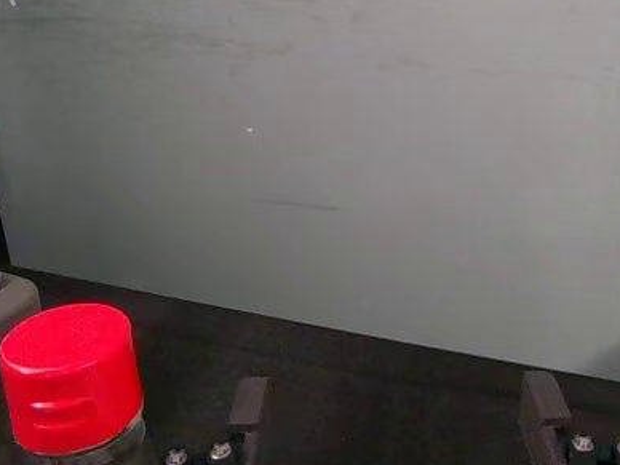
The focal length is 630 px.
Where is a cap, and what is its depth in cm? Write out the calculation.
Location: (67, 361)
Edge pixels: (57, 307), (85, 449)
Apparent size = √((85 - 57)² + (449 - 307)²) = 145 px
Physical size ≈ 3.4 cm
Depth = focal length × physical size / apparent size = 630 × 3.4 / 145 = 14.8 cm
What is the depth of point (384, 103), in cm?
69.1
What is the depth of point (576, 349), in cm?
72.3
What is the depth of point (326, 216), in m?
0.76
